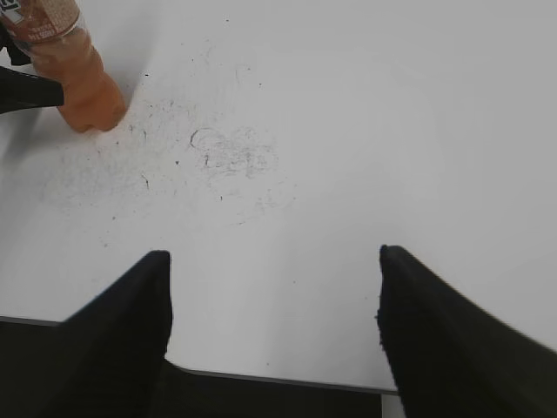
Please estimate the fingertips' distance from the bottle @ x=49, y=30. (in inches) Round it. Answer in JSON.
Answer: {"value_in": 13}
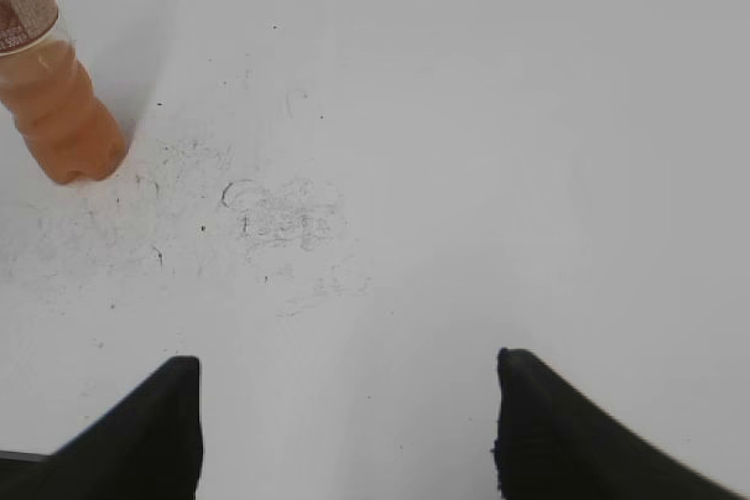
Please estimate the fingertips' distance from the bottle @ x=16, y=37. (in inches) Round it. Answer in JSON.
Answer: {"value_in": 13}
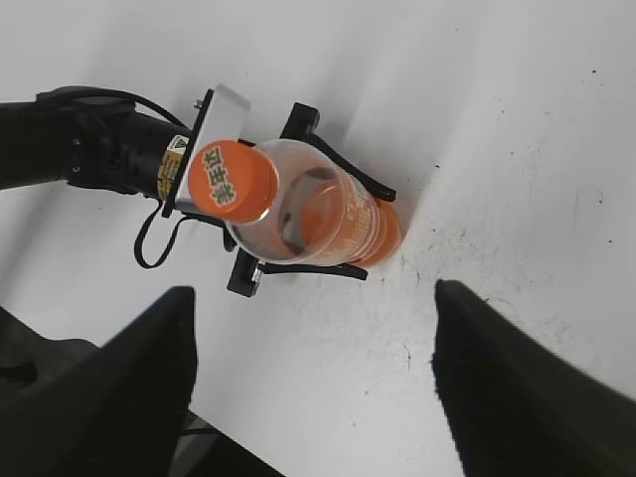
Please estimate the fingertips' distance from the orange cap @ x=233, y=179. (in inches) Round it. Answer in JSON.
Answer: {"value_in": 3}
